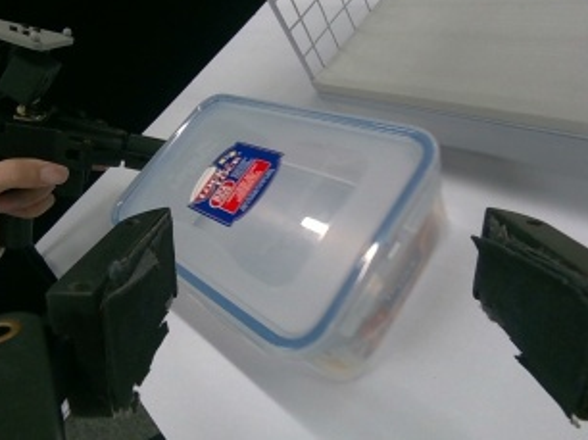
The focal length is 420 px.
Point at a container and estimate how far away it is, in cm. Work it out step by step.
Position in the image: (296, 189)
Opposite edges: (221, 318), (339, 115)
Apparent span = √((339 - 221)² + (318 - 115)²) = 235 px
Actual span ≈ 12.3 cm
Depth = focal length × actual span / apparent span = 420 × 12.3 / 235 = 22.0 cm
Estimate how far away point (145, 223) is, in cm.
8.8
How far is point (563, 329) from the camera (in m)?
0.071
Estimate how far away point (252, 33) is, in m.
0.494
